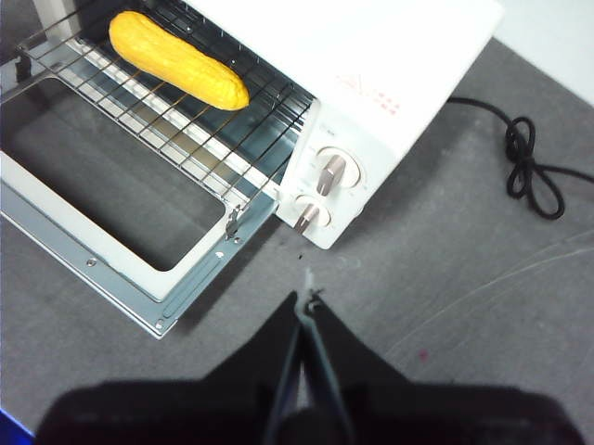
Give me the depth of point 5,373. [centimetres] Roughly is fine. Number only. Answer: 33
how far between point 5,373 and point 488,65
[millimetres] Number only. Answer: 710
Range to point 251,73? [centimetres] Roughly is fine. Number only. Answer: 49
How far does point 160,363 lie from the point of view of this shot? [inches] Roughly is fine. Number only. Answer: 14
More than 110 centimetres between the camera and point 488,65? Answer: no
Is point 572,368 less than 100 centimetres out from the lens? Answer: yes
